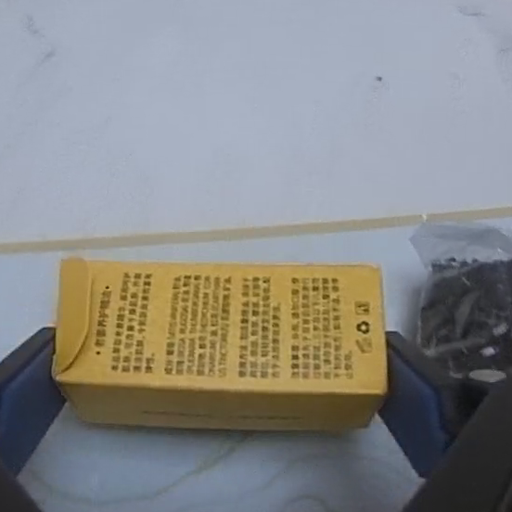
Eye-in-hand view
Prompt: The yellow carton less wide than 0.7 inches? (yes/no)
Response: no

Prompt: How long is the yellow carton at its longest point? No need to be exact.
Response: 3 inches

